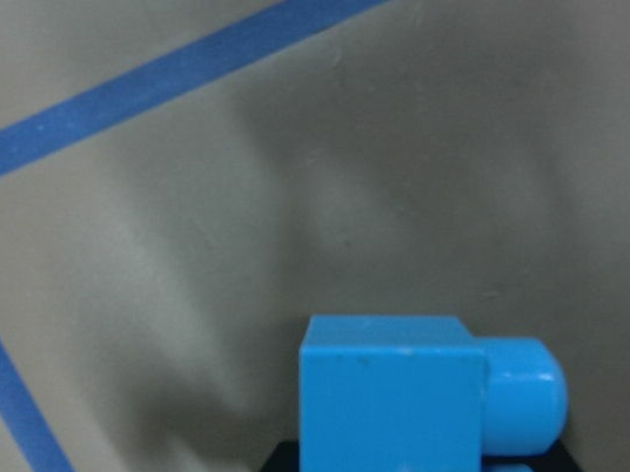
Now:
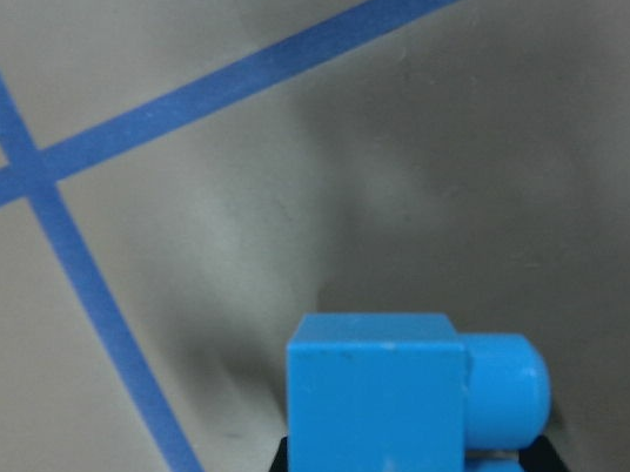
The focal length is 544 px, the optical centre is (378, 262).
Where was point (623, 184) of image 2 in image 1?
[590, 202]
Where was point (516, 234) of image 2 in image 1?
[473, 259]
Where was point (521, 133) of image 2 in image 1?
[475, 145]
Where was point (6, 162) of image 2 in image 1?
out of view
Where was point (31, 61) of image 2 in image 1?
out of view
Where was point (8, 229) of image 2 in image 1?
out of view
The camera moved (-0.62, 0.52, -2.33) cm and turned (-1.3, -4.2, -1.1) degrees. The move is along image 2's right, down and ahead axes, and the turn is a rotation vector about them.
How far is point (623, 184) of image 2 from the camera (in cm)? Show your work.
Same point in image 1: (590, 202)
Lens distortion: small
With the camera's turn undone = (590, 202) rotated by (1.3, 4.2, 1.1) degrees = (639, 192)
Shift in x = 639 − 623 = 16 px
Pixels from centre = 639 − 378 = 261 px
Depth = (focal length × move right − pixels from centre × move ahead) / shift = (544 × (-0.62) − 261 × (-2.33)) / 16 = (-337.28 − (-608.13)) / 16 = 270.85 / 16 = 16.9 cm
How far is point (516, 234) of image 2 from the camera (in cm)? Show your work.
Same point in image 1: (473, 259)
Lens distortion: small
With the camera's turn undone = (473, 259) rotated by (1.3, 4.2, 1.1) degrees = (515, 249)
Shift in y = 249 − 234 = 15 px
Pixels from centre = 249 − 262 = -13 px
Depth = (focal length × move down − pixels from centre × move ahead) / shift = (544 × 0.52 − (-13) × (-2.33)) / 15 = (282.88 − 30.29) / 15 = 252.59 / 15 = 16.8 cm
